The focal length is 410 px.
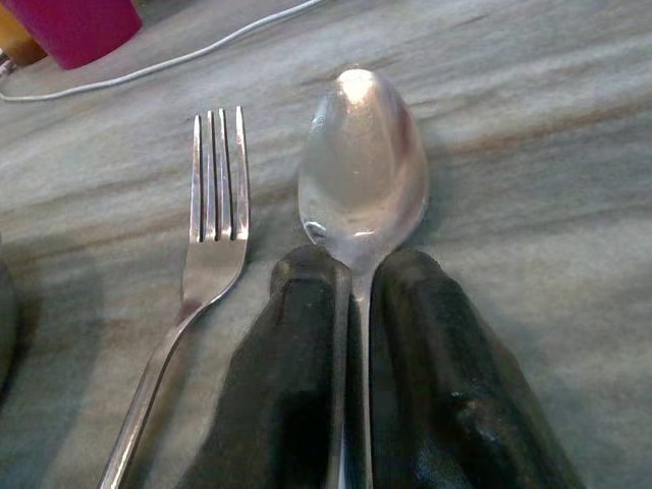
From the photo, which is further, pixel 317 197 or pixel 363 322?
pixel 317 197

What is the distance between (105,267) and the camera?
151 mm

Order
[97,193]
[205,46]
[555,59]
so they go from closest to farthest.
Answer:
[555,59]
[97,193]
[205,46]

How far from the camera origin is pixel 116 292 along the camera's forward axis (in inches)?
5.50

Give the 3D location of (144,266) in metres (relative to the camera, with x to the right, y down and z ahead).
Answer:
(-0.064, 0.010, 0.144)

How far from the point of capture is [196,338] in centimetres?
11.5

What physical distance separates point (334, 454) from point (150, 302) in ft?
0.279

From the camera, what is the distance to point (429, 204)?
0.119 m

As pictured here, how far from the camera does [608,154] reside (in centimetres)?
11.0

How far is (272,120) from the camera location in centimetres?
18.1

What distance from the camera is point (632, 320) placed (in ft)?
0.270

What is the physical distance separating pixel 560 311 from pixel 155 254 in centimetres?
12.7

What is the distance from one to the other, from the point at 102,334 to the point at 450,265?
10.8 centimetres

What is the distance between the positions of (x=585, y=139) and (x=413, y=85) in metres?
0.069

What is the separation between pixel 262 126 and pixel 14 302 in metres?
0.114

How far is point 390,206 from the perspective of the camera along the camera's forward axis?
121mm

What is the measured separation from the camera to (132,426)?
102 millimetres

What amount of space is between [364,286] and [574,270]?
49mm

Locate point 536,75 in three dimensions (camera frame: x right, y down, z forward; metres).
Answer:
(0.073, -0.056, 0.141)

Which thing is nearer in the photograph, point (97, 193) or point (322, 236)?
point (322, 236)

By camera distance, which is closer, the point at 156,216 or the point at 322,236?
the point at 322,236

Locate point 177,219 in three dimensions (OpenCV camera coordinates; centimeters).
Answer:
(-5.6, -0.7, 15.6)

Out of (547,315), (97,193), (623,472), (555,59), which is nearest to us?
(623,472)
